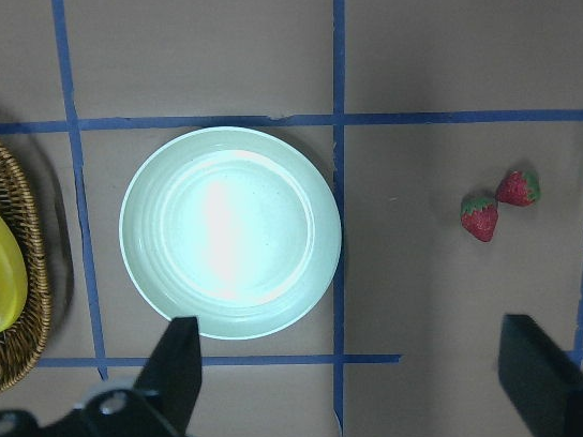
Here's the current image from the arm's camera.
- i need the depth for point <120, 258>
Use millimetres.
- 488 mm
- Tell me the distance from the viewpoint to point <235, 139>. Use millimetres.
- 439 mm
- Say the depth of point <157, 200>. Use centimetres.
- 45.9 cm
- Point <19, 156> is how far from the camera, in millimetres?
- 467 mm
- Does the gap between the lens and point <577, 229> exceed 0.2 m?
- yes
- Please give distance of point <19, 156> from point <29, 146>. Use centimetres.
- 1.4 cm
